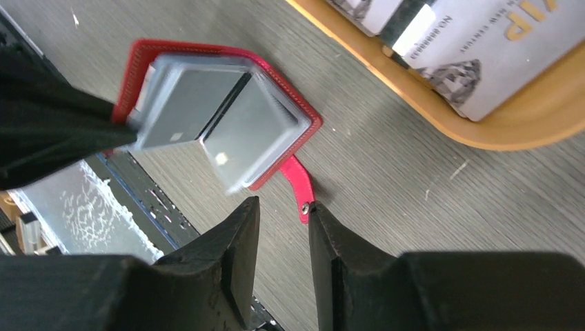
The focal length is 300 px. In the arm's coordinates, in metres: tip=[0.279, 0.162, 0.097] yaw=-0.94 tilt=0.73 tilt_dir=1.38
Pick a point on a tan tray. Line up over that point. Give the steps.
Tan tray: at (539, 117)
Spot straight below the gripper: (347, 156)
Offset right in the picture ≈ 0.101 m
Offset up in the picture ≈ 0.043 m
Picture right, in the arm's axes = (cos(yaw), sin(yaw)) = (cos(-0.94), sin(-0.94)) = (0.590, -0.808)
Picture up, in the arm's axes = (-sin(yaw), cos(yaw)) = (0.808, 0.590)
Move = offset right × picture right + offset up × picture up = 0.101 × (0.590, -0.808) + 0.043 × (0.808, 0.590) = (0.094, -0.056) m
Goal = tip + move = (0.279, 0.162) + (0.094, -0.056) = (0.373, 0.106) m
Length of the move = √(0.094² + (-0.056)²) = 0.109 m
Already lined up (within 0.02 m)? 0.109 ≥ 0.02, so no
